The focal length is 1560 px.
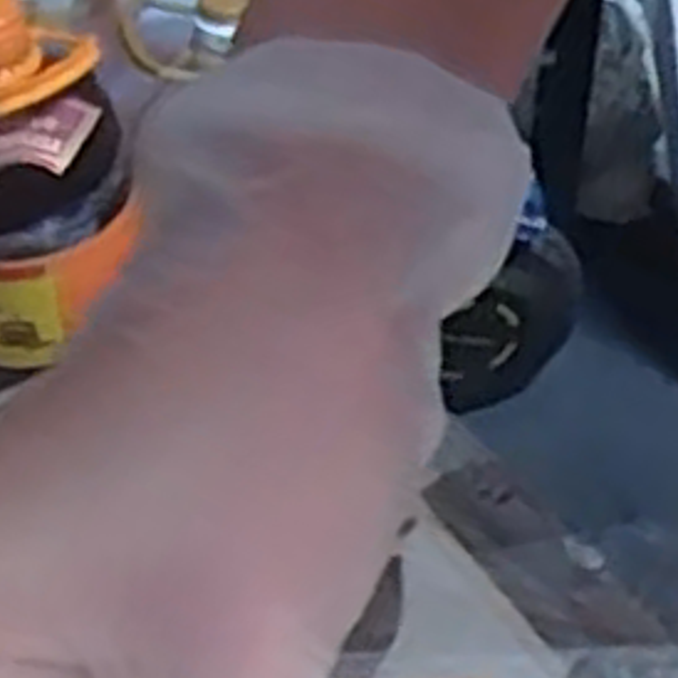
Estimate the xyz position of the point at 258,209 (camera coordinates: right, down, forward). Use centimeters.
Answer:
(-1.1, -1.7, 21.1)

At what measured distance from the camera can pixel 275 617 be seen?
7.77 inches

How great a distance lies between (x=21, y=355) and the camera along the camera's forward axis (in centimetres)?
127.8

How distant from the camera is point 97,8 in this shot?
1.35 meters

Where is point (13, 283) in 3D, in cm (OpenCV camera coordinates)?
(-24.7, -4.2, 117.5)

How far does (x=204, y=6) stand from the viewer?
1.12 meters

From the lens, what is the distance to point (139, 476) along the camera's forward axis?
19.6 cm

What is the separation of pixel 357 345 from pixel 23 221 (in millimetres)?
948

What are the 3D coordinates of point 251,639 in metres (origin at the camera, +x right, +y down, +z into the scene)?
(-0.011, 0.038, 0.197)

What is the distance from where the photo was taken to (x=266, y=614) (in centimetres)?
19.7

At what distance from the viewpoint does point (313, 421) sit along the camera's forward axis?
0.20 meters

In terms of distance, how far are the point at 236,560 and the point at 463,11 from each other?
0.324ft

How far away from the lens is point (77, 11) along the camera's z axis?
1316 mm

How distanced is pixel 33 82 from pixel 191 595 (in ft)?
3.19

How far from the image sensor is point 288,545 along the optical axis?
19.8 centimetres

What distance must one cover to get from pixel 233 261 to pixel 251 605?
4.6 centimetres
